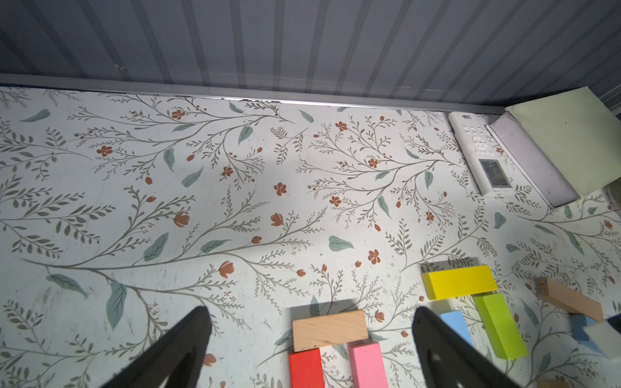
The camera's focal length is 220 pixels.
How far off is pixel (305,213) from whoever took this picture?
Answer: It's 277 millimeters away.
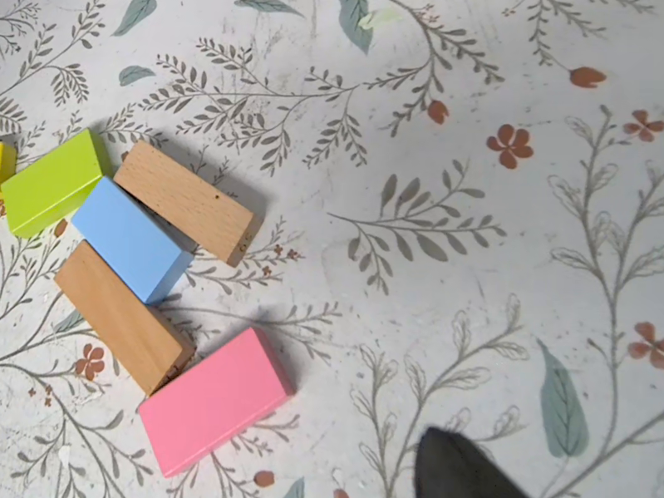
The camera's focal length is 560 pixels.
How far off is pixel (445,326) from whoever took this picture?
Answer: It's 243 millimeters away.
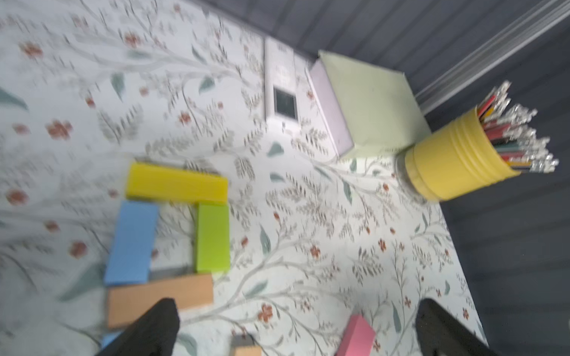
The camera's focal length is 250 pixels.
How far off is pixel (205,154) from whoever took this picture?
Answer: It's 292 millimeters away.
